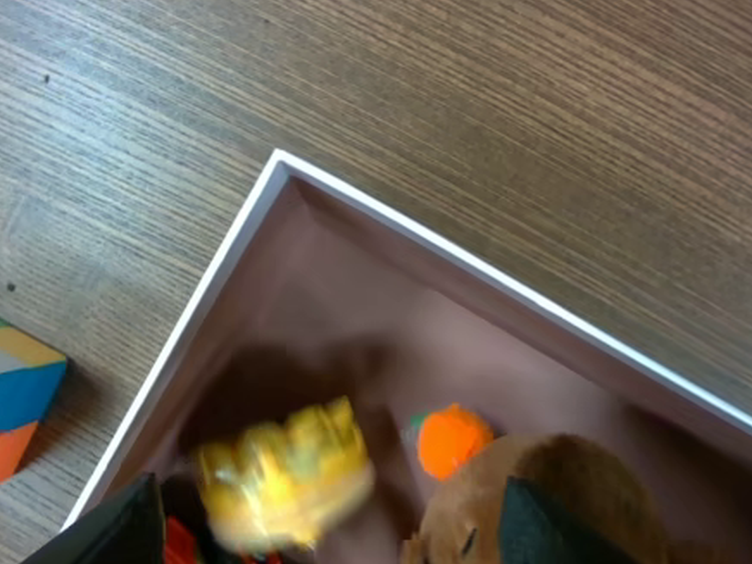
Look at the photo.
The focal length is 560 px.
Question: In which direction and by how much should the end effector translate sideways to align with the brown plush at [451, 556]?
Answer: Close to 2.8 cm to the right.

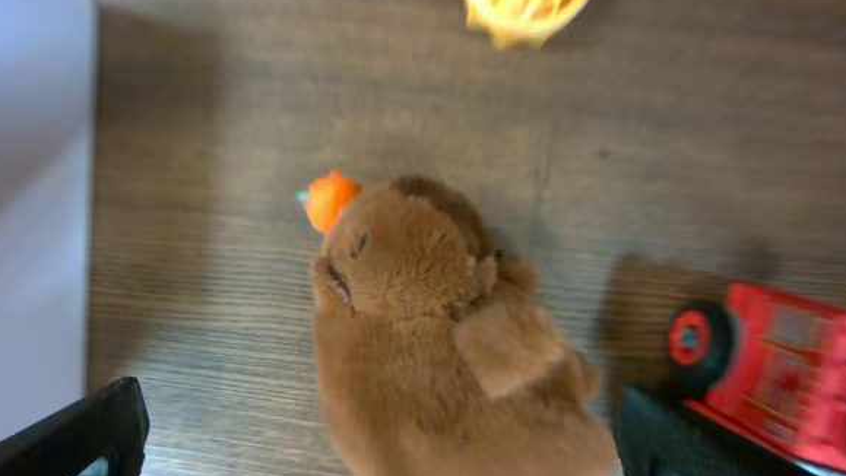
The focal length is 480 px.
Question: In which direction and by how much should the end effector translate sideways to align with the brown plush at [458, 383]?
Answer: Close to 2.1 cm to the right.

